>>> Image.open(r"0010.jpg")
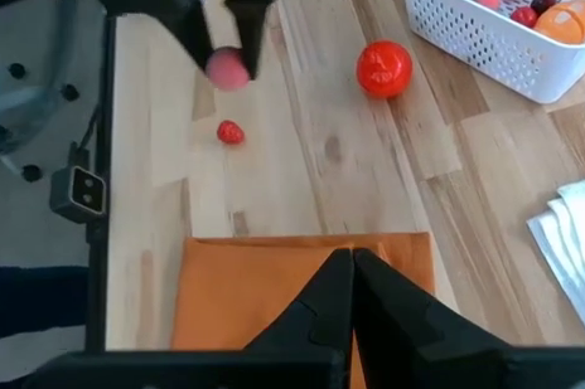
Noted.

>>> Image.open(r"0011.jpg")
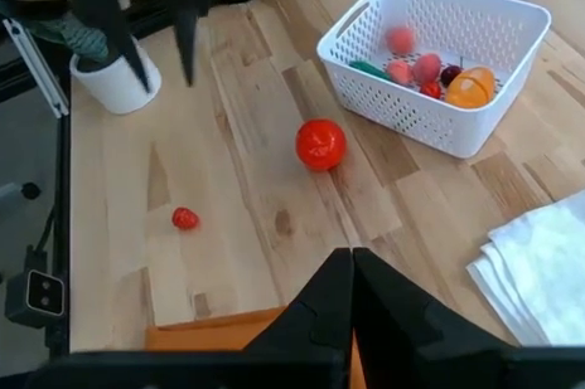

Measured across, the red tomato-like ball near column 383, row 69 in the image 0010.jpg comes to 2.1 inches.
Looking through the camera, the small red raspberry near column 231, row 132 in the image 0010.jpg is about 16.7 inches away.
